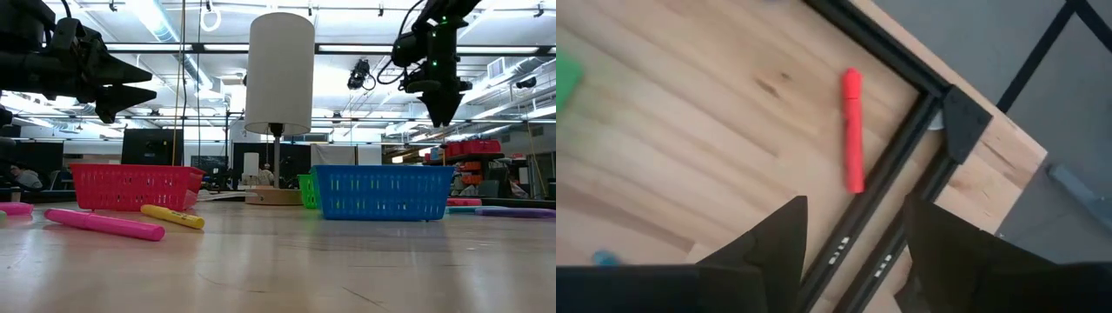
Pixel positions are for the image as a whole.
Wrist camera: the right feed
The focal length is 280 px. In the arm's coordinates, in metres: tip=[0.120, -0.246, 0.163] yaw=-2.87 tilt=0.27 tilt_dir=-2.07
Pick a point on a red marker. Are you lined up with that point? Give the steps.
Red marker: pixel (852, 131)
Spot straight below the gripper: (807, 147)
Gap right in the image ≈ 0.043 m
Gap up in the image ≈ 0.017 m
Image right, in the arm's axes = (cos(yaw), sin(yaw)) = (cos(-2.87), sin(-2.87)) = (-0.963, -0.268)
Image up, in the arm's axes = (-sin(yaw), cos(yaw)) = (0.268, -0.963)
Move = gap right * image right + gap up * image up = 0.043 * (-0.963, -0.268) + 0.017 * (0.268, -0.963) = (-0.037, -0.028) m
Goal = tip + move = (0.120, -0.246) + (-0.037, -0.028) = (0.083, -0.274) m
Length of the move = sqrt((-0.037)^2 + (-0.028)^2) = 0.046 m
Lined up (within 0.02 m)? 0.046 >= 0.02, so no
